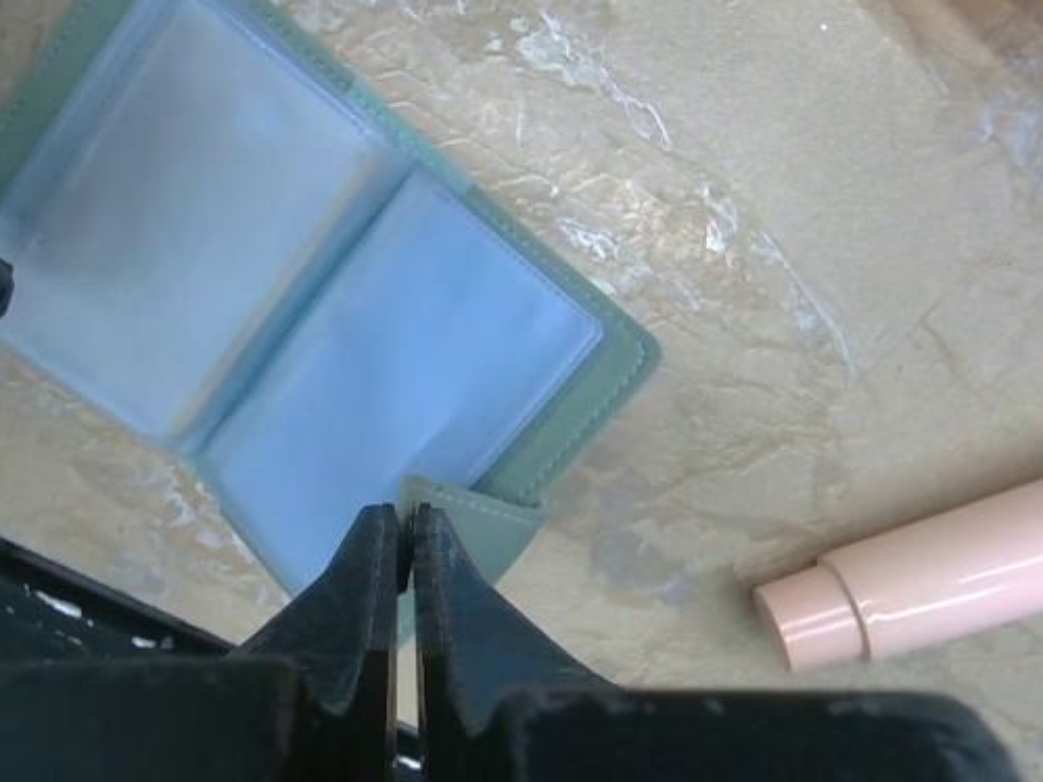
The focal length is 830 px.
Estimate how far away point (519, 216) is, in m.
0.203
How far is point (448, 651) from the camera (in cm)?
8.4
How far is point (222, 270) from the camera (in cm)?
18.9
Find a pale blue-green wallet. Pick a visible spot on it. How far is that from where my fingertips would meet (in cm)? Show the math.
Where the fingertips would meet: at (407, 528), depth ~ 14.9 cm
Pale blue-green wallet: at (258, 268), depth ~ 18.8 cm
Forward = object depth - fingertip depth = 18.8 - 14.9 = 3.9 cm
Right of the fingertips ~ -3.5 cm
Down from the fingertips ~ -5.5 cm
Total distance = sqrt(forward**2 + right**2 + down**2) = sqrt(3.9**2 + (-3.5)**2 + (-5.5)**2) = 7.6 cm
